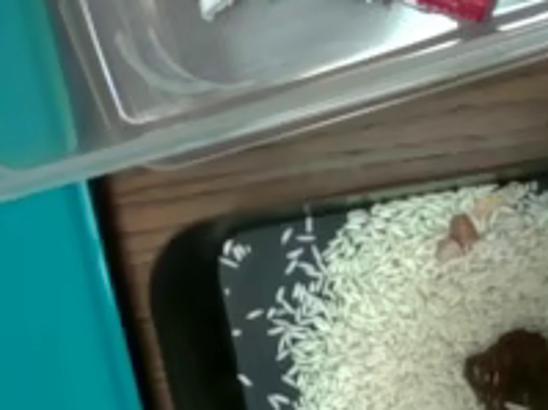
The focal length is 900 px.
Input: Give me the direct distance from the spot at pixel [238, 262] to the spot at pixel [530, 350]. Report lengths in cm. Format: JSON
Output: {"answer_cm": 10.3}
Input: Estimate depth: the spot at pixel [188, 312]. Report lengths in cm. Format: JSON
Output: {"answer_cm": 31.4}
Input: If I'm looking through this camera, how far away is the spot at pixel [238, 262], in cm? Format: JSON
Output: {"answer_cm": 31.5}
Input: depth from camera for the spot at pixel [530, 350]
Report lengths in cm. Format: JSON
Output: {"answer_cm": 28.8}
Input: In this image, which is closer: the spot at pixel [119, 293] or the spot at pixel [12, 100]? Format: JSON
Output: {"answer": "spot at pixel [12, 100]"}
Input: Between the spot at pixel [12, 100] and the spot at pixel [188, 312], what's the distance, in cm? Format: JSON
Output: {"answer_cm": 9.6}
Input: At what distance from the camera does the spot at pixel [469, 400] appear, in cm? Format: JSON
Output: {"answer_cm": 29.8}
